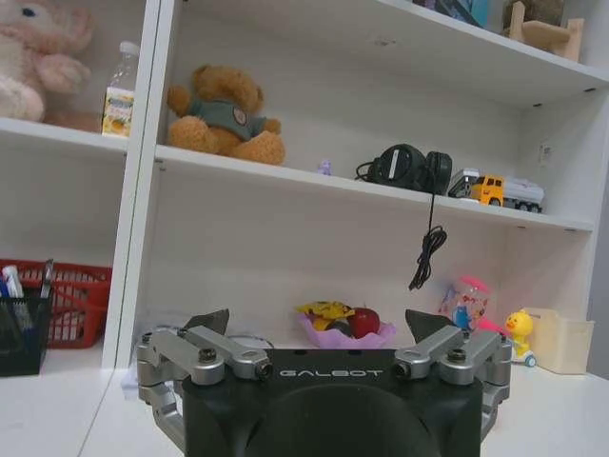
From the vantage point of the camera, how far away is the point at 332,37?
803mm

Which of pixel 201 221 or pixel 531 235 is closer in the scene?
pixel 201 221

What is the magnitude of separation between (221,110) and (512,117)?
84.0cm

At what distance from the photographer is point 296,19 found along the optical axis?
2.469 ft

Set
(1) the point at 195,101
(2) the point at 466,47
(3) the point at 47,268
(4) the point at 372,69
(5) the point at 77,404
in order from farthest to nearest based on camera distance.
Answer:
(4) the point at 372,69
(2) the point at 466,47
(1) the point at 195,101
(3) the point at 47,268
(5) the point at 77,404

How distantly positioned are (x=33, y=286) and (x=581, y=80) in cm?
116.6

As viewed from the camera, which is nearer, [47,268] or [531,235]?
[47,268]

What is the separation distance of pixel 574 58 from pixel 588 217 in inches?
14.47

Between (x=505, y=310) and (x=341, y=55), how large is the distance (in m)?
0.822

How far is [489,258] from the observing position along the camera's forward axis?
1.060 metres

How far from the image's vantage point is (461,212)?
81.7cm

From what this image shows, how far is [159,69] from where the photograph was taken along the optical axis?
21.70 inches

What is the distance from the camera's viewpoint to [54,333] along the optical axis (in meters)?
0.593

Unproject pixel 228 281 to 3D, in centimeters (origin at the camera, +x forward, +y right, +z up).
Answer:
(83.9, -16.1, -11.1)

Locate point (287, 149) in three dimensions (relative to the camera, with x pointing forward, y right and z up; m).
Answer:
(0.865, -0.029, 0.192)

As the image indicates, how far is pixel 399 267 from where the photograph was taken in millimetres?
971

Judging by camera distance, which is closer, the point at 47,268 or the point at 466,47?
the point at 47,268

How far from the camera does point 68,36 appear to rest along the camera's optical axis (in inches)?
25.18

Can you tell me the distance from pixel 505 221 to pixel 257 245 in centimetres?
60.2

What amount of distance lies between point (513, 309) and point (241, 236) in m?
0.774

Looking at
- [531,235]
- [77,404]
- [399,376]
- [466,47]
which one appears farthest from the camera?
[531,235]

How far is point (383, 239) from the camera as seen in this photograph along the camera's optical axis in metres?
0.952

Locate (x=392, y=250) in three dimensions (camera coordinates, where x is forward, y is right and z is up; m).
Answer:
(0.962, 0.237, -0.049)
